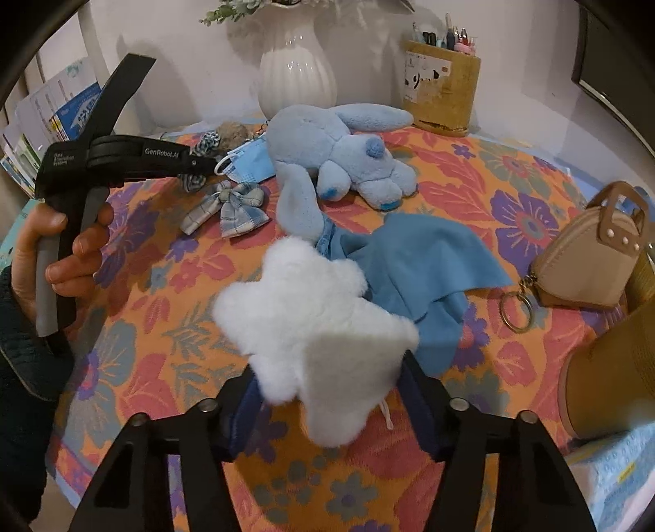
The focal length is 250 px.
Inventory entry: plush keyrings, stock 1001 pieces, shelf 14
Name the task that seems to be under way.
picking up or placing a soft toy

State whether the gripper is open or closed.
The gripper is open, with its jaws spread apart.

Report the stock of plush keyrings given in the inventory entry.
1001 pieces

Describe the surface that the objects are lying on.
a table with a colourful floral cloth

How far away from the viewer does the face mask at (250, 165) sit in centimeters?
approx. 20.6 cm

